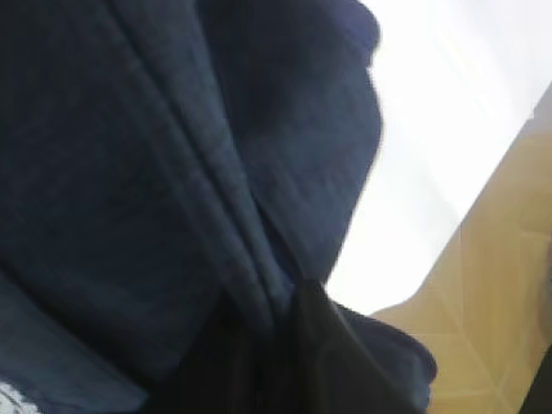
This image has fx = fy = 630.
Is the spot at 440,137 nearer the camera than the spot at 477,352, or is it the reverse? spot at 440,137
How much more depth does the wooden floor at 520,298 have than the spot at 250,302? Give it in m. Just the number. 1.83
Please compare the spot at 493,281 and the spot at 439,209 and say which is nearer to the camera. spot at 439,209
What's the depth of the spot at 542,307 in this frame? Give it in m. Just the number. 1.99
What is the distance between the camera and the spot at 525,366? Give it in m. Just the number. 1.91
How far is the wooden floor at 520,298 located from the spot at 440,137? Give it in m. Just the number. 1.57
